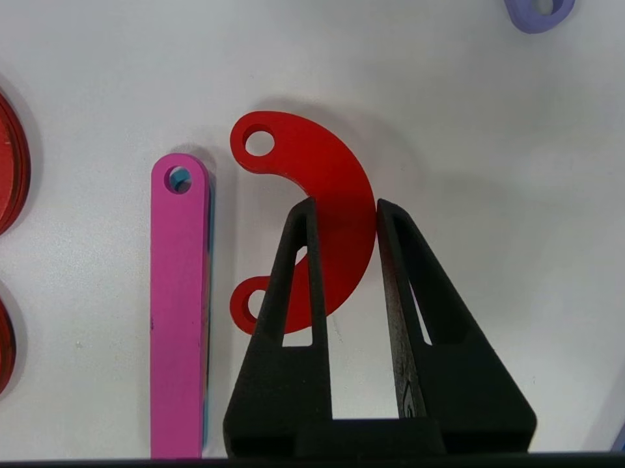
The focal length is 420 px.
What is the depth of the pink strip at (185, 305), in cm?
15.9
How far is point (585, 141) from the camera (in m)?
0.143
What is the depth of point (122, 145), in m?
0.157
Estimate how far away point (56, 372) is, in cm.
17.3
